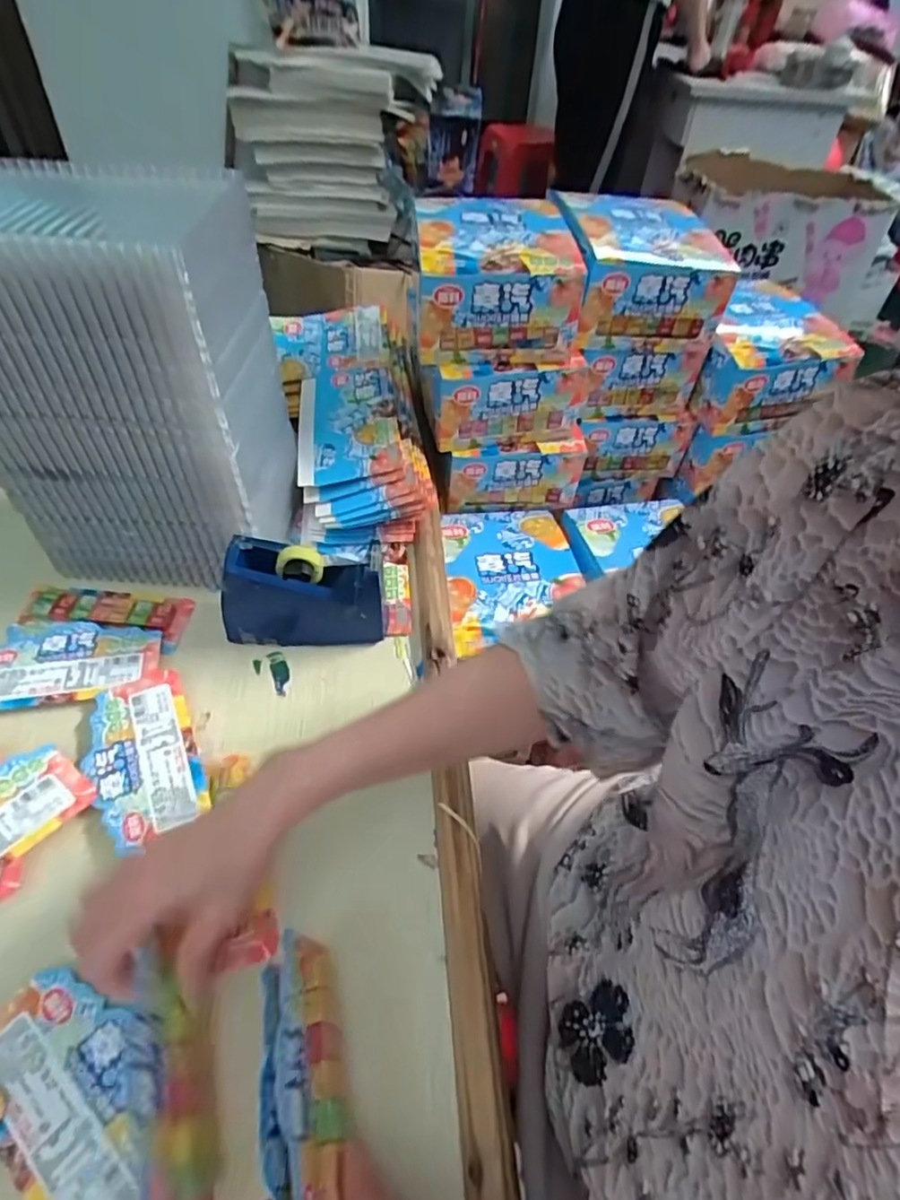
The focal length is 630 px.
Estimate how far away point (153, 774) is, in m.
0.468
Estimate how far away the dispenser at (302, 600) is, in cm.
53.5
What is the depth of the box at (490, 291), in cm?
63.9
